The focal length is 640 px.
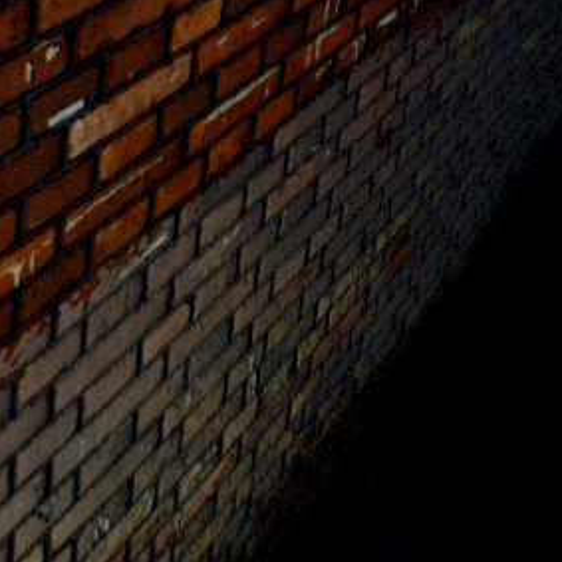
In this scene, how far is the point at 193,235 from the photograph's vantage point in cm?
153

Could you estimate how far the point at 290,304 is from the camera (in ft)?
6.49

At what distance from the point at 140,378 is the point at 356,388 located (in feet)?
3.66

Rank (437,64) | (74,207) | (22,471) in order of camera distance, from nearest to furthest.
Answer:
(74,207) < (22,471) < (437,64)

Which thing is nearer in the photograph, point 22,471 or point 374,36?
point 22,471

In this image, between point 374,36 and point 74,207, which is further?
point 374,36

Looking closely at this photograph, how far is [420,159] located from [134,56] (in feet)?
4.57

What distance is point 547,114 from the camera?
10.6ft

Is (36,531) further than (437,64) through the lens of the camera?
No

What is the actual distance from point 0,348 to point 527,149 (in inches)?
107

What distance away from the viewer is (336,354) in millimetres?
2294

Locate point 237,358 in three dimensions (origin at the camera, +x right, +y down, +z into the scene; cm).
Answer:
(-13, 20, 186)

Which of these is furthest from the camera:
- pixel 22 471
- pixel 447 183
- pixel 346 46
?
pixel 447 183

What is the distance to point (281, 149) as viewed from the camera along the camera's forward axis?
66.0 inches

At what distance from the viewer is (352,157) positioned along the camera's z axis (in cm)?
196

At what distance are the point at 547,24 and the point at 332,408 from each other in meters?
2.02

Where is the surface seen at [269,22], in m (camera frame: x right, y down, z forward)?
(-0.03, -0.63, 1.45)

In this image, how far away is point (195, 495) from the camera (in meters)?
1.92

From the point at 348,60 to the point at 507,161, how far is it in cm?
151

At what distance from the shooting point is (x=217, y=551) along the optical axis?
6.90 feet

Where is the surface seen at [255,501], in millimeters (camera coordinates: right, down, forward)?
(-87, 667, 2183)

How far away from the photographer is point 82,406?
1461 mm

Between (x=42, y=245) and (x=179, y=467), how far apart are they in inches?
33.2
